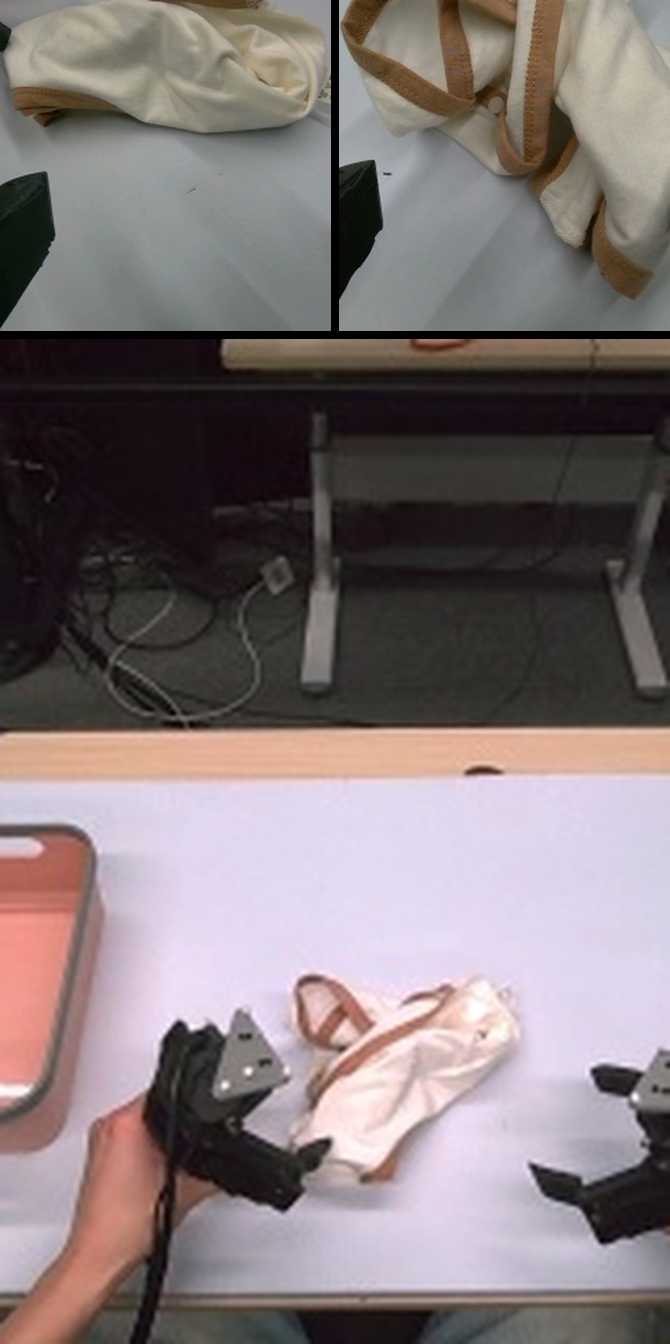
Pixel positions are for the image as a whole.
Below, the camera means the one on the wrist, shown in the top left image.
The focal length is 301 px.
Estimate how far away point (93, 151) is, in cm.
18.7
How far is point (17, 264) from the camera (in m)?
0.070
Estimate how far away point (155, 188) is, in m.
0.167
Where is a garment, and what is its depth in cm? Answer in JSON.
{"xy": [166, 68], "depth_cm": 17.1}
